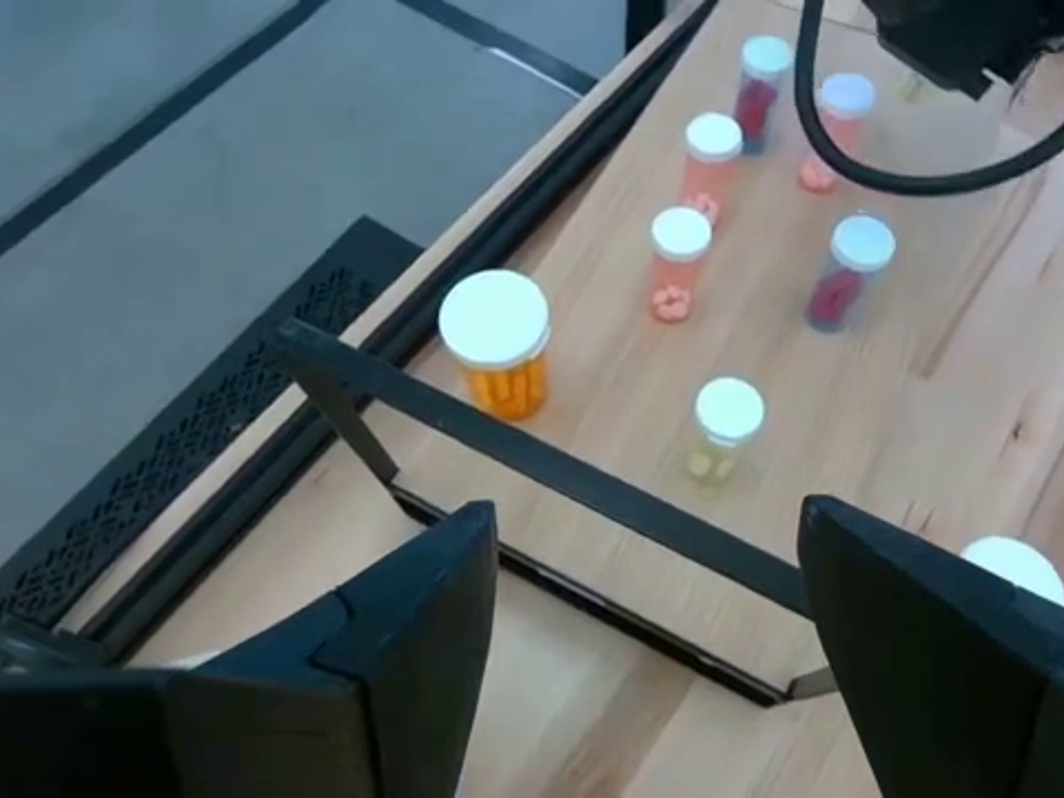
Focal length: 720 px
1. From the camera's view, compared with the bottle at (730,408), is the white cap at (493,320) right or left?
Left
2. Quick check: is the white cap at (493,320) narrow enough for fingers that open to 2 cm?
No
